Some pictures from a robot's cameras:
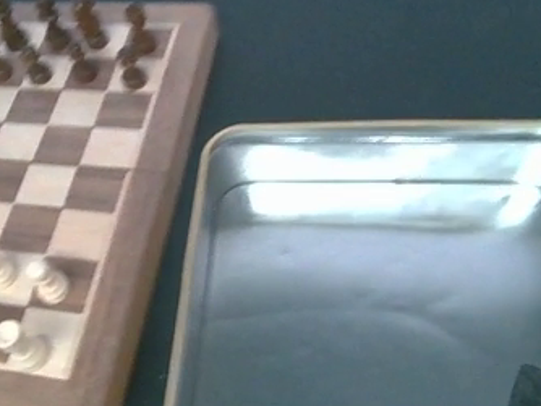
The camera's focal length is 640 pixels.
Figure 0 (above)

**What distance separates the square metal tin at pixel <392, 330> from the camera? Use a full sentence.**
The distance from the camera to the square metal tin at pixel <392, 330> is 31.9cm.

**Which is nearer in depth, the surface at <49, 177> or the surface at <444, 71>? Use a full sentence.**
Of the surface at <49, 177> and the surface at <444, 71>, the lower depth value goes to the surface at <49, 177>.

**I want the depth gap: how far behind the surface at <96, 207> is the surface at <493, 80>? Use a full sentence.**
The range offset of the surface at <493, 80> beyond the surface at <96, 207> is 6.2cm.

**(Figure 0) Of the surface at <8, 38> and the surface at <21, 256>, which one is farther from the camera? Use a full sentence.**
Looking at the surface at <21, 256> and the surface at <8, 38>, the one further back is the surface at <8, 38>.

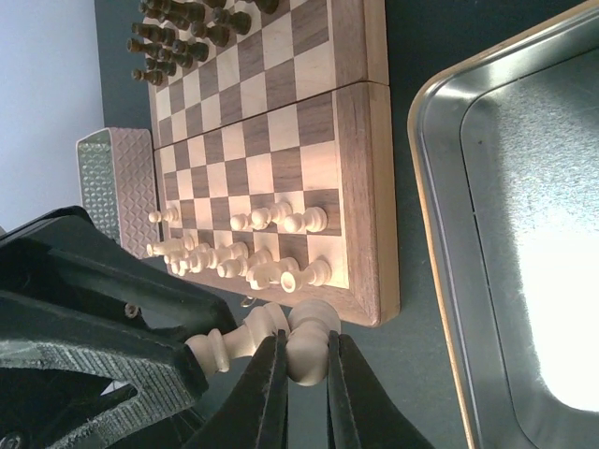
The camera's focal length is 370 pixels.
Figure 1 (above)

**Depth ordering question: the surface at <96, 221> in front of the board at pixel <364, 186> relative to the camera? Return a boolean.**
false

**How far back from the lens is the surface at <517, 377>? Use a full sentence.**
Judging by eye, the surface at <517, 377> is 18.3cm from the camera.

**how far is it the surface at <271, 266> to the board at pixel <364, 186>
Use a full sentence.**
A straight line from the surface at <271, 266> to the board at pixel <364, 186> would be 8.4cm long.

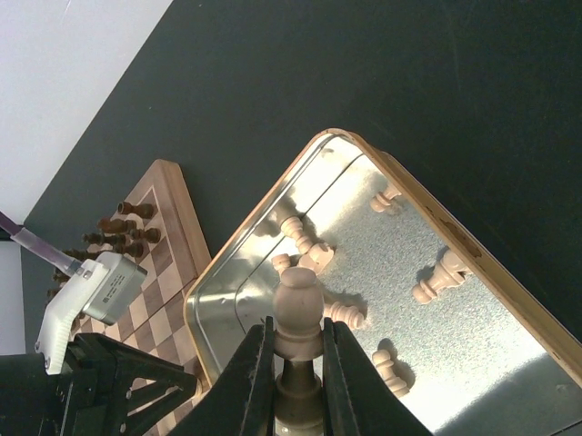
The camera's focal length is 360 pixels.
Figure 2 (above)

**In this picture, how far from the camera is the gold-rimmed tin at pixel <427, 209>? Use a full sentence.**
From where the picture was taken, the gold-rimmed tin at pixel <427, 209> is about 17.3cm away.

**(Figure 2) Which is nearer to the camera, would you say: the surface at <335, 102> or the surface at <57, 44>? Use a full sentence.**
Depth-wise, of the surface at <335, 102> and the surface at <57, 44>, the nearer is the surface at <335, 102>.

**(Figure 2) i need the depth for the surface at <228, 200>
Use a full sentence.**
The estimated depth of the surface at <228, 200> from the camera is 33.1cm.

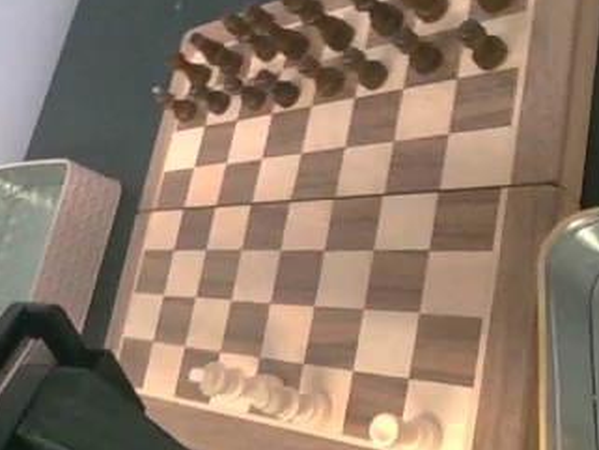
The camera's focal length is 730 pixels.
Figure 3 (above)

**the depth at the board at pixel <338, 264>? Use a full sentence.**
The board at pixel <338, 264> appears at a camera distance of 37.5cm.

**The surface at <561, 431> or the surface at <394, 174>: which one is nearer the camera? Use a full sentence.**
Looking at the surface at <561, 431> and the surface at <394, 174>, the camera sits closer to the surface at <561, 431>.

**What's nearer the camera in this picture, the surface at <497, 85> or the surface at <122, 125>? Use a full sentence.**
Between the surface at <497, 85> and the surface at <122, 125>, the one more in the foreground is the surface at <497, 85>.

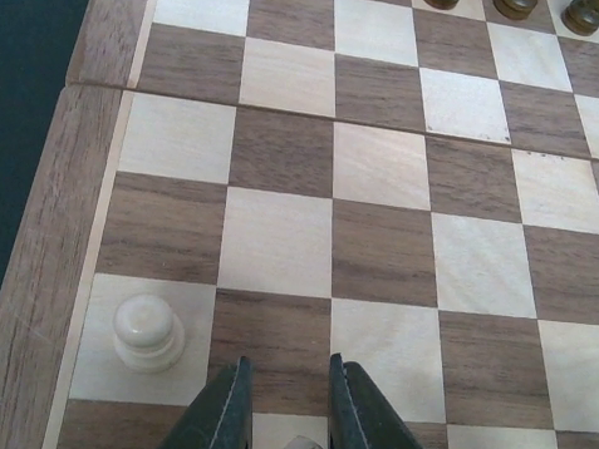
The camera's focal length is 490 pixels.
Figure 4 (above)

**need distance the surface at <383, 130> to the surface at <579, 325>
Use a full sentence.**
The distance of the surface at <383, 130> from the surface at <579, 325> is about 8.2cm.

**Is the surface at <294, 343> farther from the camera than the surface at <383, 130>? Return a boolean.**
false

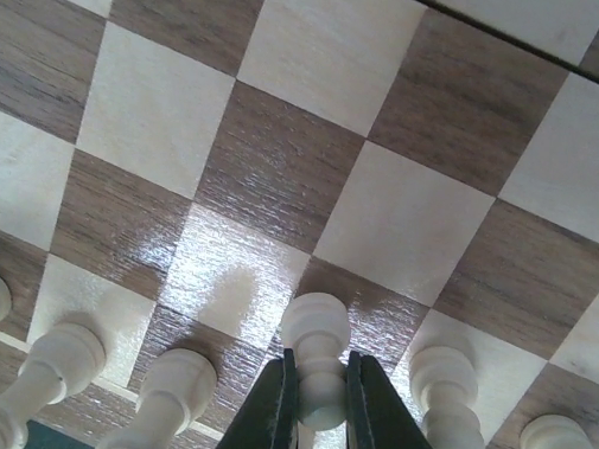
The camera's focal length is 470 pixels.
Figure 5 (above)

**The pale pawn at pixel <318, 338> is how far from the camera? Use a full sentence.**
The pale pawn at pixel <318, 338> sits 9.8cm from the camera.

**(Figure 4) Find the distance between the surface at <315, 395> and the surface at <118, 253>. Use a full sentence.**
Measured in 3D, the distance from the surface at <315, 395> to the surface at <118, 253> is 6.1cm.

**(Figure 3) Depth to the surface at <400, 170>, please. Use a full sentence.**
The camera sees the surface at <400, 170> at a depth of 36.9cm.

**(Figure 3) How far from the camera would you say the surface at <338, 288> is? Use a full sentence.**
The surface at <338, 288> is at a depth of 37.0cm.

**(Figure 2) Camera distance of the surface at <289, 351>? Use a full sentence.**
Measured from the camera, the surface at <289, 351> is 8.2cm away.

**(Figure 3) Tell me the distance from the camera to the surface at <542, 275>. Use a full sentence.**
In camera coordinates, the surface at <542, 275> has a depth of 27.2cm.

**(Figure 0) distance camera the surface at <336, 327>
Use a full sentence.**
From the lens, the surface at <336, 327> is about 32.1cm away.

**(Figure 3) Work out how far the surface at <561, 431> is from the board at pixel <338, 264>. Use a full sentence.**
A string stretched from the surface at <561, 431> to the board at pixel <338, 264> would measure 14.2cm.

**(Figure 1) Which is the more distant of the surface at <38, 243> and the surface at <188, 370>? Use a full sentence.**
Of the surface at <38, 243> and the surface at <188, 370>, the one farther from the camera is the surface at <38, 243>.

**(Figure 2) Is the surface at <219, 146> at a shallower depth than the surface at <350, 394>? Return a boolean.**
false

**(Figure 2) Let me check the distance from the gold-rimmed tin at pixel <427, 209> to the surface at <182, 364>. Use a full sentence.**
The actual distance between the gold-rimmed tin at pixel <427, 209> and the surface at <182, 364> is close to 25.0cm.

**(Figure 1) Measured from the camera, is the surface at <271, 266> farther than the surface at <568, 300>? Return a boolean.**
true

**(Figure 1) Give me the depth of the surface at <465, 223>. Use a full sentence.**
The surface at <465, 223> lies at roughly 18.0cm from the camera.

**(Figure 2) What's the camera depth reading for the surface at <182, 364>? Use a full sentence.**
The distance from the camera to the surface at <182, 364> is 31.1cm.

